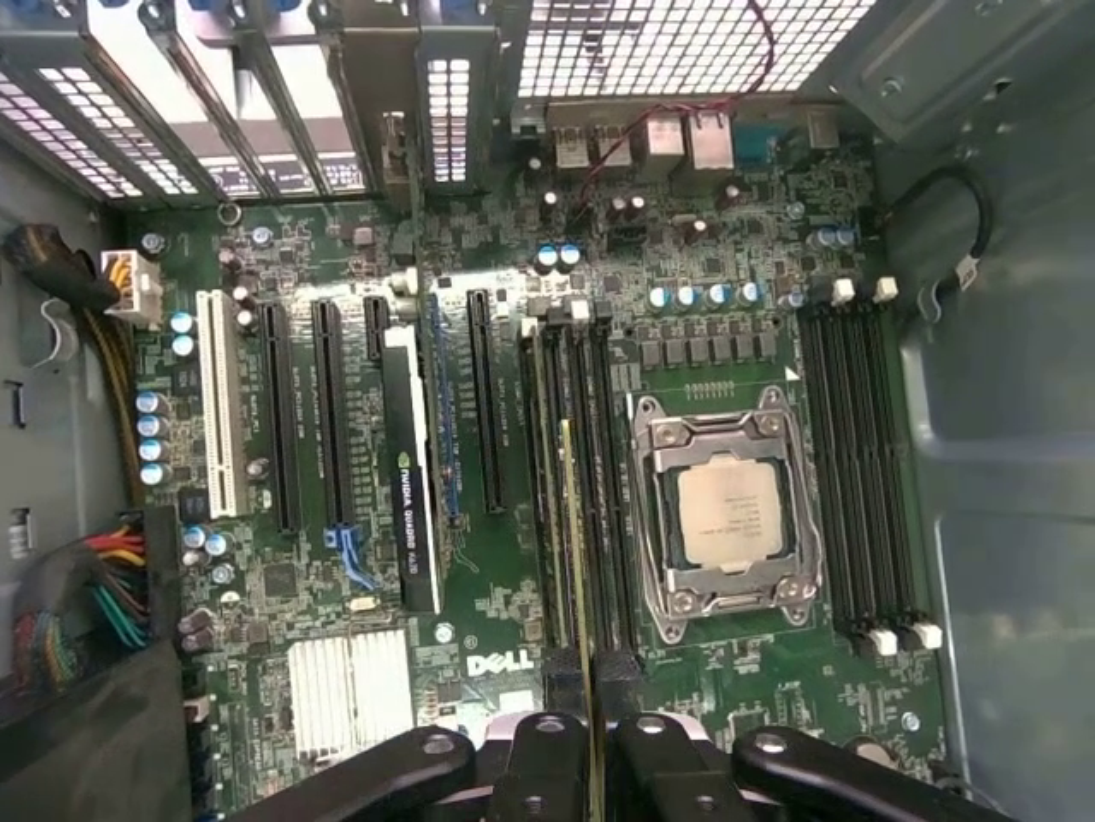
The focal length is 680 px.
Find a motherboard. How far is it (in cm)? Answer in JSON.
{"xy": [466, 437], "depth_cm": 27.7}
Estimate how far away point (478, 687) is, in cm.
27.1
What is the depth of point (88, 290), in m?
0.22
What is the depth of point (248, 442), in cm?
26.5
